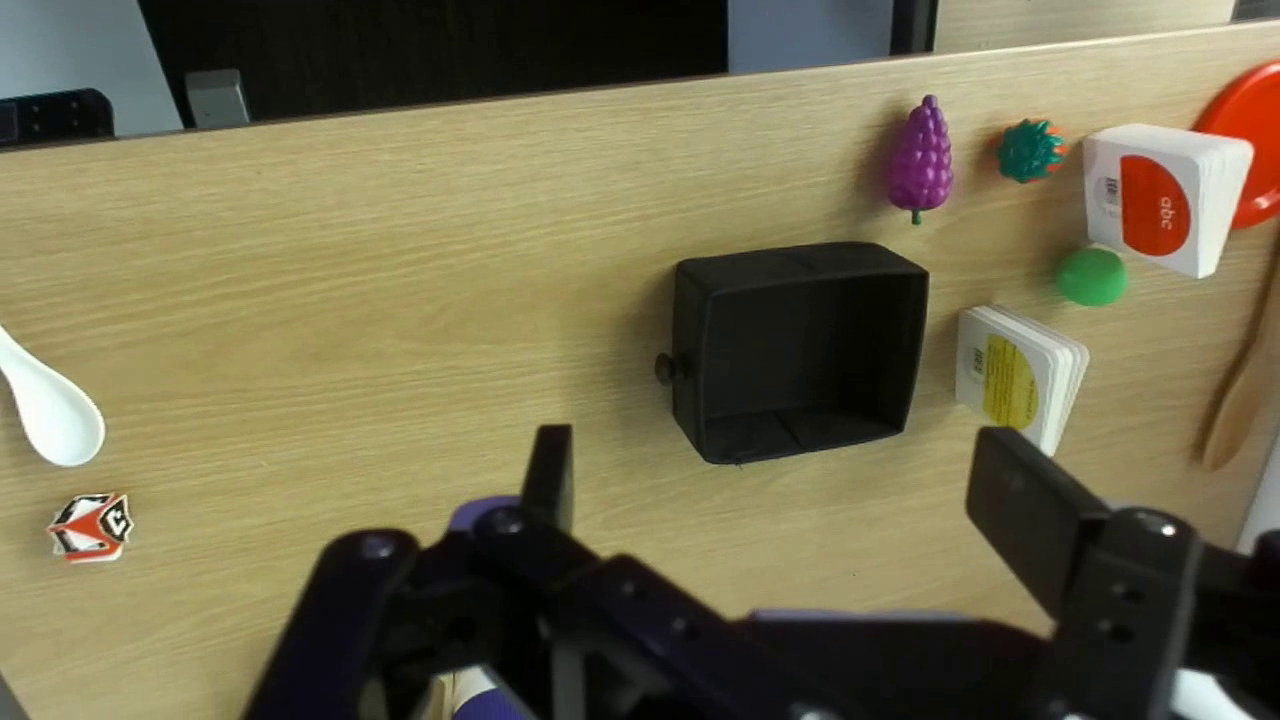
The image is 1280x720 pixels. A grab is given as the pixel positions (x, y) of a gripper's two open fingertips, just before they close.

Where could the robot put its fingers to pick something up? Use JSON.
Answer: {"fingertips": [[50, 495], [151, 533]]}

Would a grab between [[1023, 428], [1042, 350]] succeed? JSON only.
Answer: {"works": false, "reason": "finger_hits_object"}

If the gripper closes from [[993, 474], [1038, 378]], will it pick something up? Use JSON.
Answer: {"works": false, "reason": "finger_hits_object"}

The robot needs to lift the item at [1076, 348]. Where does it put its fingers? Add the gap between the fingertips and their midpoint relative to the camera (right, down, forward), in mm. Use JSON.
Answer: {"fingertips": [[1009, 425], [1055, 321]], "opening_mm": 89, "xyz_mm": [302, 9, 564]}

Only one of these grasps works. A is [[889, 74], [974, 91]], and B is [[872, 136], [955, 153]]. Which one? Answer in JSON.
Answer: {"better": "B", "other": "slips"}

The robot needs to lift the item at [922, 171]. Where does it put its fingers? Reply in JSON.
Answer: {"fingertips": [[861, 157], [960, 156]]}

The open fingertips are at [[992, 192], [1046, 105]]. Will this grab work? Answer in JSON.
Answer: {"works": true}

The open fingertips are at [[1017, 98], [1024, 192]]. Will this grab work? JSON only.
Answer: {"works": true}

